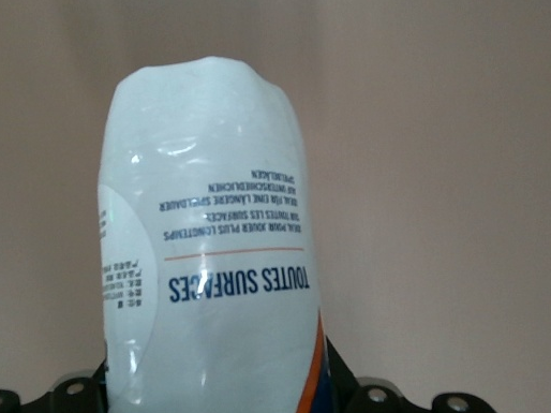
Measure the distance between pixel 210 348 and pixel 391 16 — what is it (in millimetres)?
214

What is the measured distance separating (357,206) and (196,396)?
18.9 centimetres

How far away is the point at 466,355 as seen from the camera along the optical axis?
0.304m

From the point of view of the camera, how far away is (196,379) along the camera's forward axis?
108 mm

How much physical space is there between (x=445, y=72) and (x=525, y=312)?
0.571ft

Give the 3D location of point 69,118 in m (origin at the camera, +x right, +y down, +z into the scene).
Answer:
(-0.134, -0.057, 0.262)

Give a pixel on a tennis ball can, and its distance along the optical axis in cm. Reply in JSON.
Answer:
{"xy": [207, 266], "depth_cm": 11.5}

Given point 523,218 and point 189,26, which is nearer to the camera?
point 189,26

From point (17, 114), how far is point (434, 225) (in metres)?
0.283

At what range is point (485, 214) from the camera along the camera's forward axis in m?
0.274

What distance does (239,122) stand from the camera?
5.03 inches

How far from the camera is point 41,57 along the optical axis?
0.252 metres

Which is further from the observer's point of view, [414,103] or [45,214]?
[45,214]

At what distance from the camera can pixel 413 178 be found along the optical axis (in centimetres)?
26.8

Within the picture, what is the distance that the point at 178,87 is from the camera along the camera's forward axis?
12.8 cm

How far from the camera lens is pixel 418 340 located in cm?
30.1

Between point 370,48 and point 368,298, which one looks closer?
point 370,48

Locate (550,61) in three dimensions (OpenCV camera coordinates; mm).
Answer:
(158, -83, 246)
